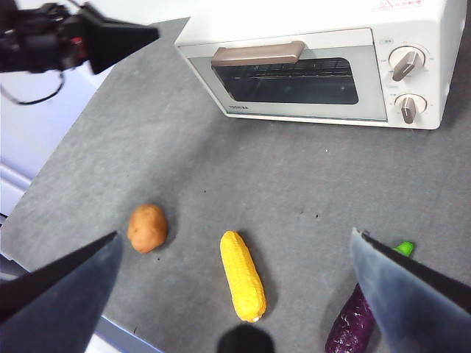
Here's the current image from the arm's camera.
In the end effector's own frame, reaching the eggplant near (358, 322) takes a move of 12.9 cm to the right, 20.9 cm down and 16.5 cm forward.
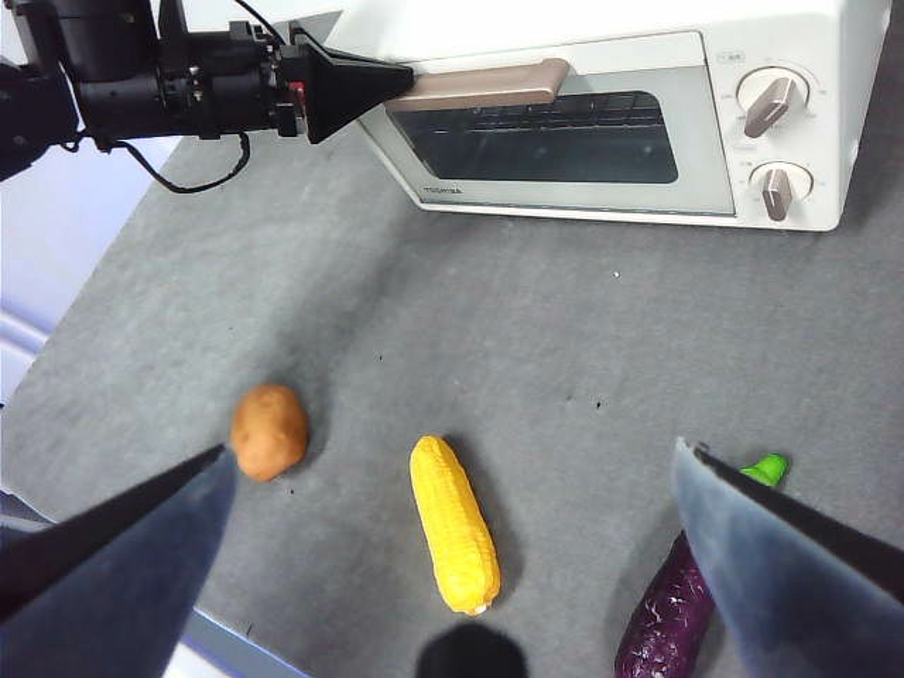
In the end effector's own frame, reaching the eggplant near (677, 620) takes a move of 11.9 cm to the right, 20.4 cm down and 15.9 cm forward.
